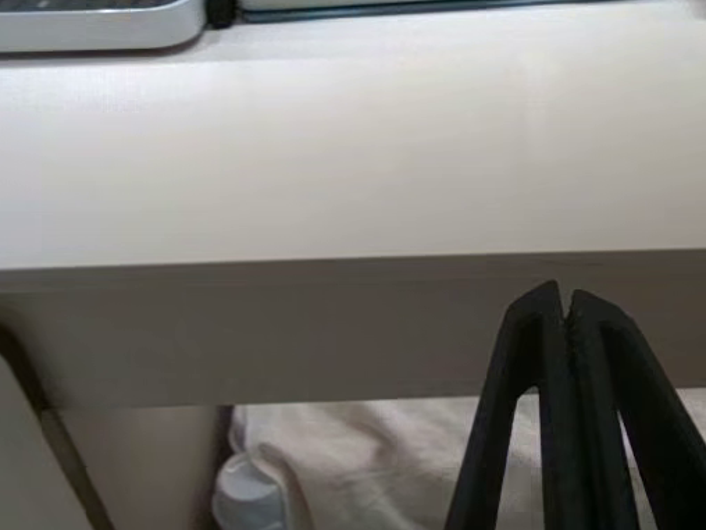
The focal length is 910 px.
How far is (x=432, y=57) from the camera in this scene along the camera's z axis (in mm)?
588

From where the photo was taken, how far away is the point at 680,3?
62.9cm

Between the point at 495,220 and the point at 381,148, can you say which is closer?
the point at 495,220

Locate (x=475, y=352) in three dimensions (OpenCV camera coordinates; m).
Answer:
(0.064, 0.045, 0.458)

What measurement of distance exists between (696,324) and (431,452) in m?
0.343

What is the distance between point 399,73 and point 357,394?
0.209m

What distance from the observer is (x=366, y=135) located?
51.6 cm

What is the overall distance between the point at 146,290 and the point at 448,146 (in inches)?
6.90

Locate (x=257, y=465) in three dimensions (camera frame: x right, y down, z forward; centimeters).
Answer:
(-7.6, 16.4, 74.2)

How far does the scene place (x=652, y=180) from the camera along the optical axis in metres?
0.455

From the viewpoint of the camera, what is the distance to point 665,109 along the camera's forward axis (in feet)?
1.683

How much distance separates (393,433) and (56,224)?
1.184ft

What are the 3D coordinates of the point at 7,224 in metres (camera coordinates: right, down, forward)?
(-0.167, -0.018, 0.478)

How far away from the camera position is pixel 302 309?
0.450 m

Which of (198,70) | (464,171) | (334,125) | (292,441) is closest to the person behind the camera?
(464,171)

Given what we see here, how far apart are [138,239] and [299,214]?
77mm

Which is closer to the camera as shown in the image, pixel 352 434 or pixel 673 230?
pixel 673 230

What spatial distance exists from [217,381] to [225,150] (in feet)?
0.417

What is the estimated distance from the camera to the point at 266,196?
476 millimetres

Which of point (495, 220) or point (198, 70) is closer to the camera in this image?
point (495, 220)

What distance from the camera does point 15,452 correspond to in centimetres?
51.7

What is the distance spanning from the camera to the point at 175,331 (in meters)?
0.466

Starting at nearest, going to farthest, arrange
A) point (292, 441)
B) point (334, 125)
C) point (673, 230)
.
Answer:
point (673, 230), point (334, 125), point (292, 441)
